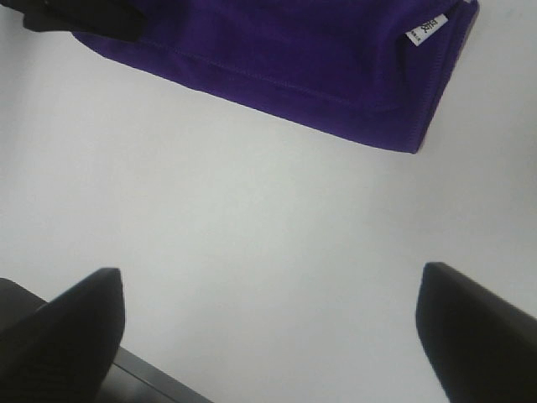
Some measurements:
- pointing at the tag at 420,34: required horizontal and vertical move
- 0.107 m right, 0.067 m up
